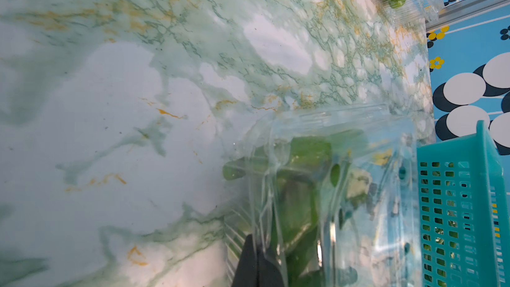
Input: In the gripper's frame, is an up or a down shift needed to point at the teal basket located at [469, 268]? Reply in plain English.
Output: It's down.
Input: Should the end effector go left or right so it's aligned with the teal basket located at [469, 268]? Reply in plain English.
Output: Right, as far as I can tell.
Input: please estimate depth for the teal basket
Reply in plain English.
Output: I'd estimate 222 millimetres.
